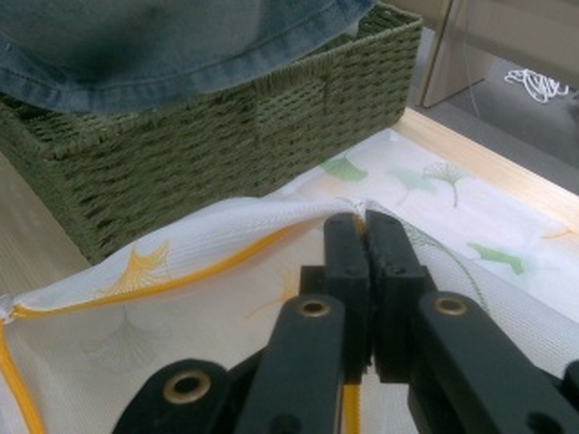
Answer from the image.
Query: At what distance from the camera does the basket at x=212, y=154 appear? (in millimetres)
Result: Roughly 304 millimeters
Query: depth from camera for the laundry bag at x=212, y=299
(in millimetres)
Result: Roughly 297 millimeters
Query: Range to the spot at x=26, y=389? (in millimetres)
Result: Roughly 252 millimeters
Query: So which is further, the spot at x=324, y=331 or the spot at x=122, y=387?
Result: The spot at x=122, y=387
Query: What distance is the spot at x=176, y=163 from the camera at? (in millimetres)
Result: Roughly 287 millimeters
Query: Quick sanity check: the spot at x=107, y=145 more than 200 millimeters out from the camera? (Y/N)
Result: Y
